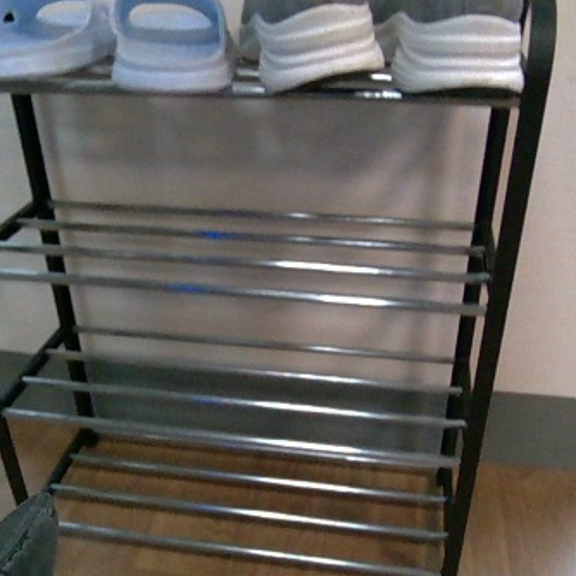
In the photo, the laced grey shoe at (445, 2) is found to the right of the gripper.
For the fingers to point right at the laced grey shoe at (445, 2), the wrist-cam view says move up.
